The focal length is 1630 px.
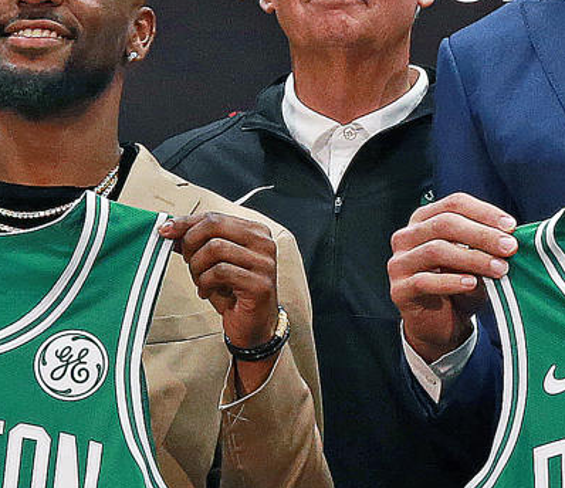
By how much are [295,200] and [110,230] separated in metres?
0.64

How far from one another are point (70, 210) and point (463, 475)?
2.60 ft

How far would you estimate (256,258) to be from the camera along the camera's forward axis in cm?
206

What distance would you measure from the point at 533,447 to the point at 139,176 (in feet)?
2.78

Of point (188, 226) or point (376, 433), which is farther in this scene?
point (376, 433)

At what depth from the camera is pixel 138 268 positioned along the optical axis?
2.06 metres

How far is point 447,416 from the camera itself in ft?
7.08

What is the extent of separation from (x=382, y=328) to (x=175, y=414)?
0.41 m

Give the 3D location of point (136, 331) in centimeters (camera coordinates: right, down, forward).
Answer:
(-18, 11, 203)

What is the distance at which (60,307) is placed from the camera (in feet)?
6.74

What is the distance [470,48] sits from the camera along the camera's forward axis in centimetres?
242

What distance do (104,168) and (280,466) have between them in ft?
2.17

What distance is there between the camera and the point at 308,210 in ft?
8.70

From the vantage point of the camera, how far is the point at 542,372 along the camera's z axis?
6.47 ft

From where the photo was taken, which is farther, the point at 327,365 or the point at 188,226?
the point at 327,365

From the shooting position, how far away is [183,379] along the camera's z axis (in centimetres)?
234

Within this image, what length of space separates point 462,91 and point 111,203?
602mm

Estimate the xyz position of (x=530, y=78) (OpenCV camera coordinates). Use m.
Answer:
(0.35, -0.23, 2.31)

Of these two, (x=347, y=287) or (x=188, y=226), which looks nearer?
(x=188, y=226)

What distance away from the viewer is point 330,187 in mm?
2659

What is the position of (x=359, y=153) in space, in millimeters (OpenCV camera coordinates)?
(126, -147, 2657)
